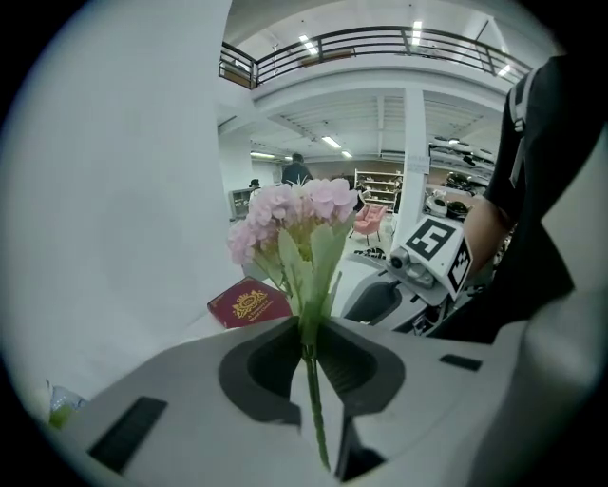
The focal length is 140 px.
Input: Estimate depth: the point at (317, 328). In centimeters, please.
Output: I'd say 9.4 centimeters.
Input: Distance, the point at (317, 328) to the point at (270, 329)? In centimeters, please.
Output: roughly 3.6 centimeters
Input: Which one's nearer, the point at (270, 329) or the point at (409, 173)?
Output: The point at (270, 329) sits closer.
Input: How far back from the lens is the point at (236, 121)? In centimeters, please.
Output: It's 225.2 centimeters away.
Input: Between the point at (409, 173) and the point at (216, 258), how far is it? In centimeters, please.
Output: That's roughly 206.4 centimeters.
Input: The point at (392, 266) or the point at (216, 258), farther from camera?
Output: The point at (216, 258) is the more distant one.
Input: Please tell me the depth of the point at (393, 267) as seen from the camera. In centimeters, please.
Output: It's about 18.5 centimeters away.
